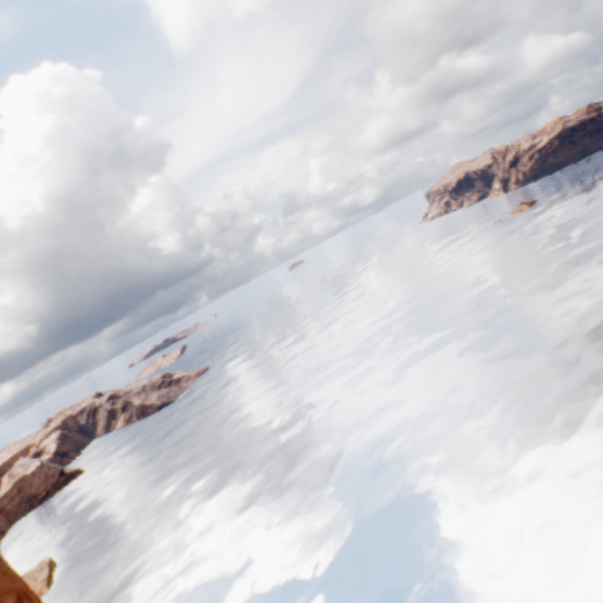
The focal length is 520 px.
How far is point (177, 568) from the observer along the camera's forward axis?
5794 cm

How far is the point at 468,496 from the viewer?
43.7 metres

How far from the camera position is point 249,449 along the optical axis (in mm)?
79746

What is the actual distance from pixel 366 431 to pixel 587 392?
2526cm

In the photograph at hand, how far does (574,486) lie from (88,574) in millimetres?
58609

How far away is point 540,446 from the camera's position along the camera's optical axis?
4472 cm

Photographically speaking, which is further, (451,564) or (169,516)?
(169,516)

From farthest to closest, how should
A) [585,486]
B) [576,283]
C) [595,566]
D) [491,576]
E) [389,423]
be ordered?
[576,283], [389,423], [585,486], [491,576], [595,566]

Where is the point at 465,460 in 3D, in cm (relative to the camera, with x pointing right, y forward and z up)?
(1454, 4843, -1384)

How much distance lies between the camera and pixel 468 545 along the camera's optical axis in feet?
128

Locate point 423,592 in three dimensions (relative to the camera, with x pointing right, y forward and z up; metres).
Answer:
(8.08, 37.23, -19.15)

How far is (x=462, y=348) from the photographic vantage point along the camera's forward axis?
7273 centimetres

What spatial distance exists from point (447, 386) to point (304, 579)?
28777 millimetres

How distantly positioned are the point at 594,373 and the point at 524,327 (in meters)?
18.4

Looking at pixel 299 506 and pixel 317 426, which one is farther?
pixel 317 426

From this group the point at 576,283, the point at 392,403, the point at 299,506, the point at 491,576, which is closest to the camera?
the point at 491,576

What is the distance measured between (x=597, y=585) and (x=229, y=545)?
118 feet

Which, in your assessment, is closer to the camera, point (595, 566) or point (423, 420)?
point (595, 566)

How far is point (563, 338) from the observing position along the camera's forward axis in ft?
196

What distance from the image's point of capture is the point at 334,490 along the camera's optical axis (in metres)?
55.8

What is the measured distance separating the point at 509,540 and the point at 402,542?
870 cm

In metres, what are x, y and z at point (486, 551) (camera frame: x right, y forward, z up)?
(12.49, 37.55, -16.67)

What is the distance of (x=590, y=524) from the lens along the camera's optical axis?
34994 mm
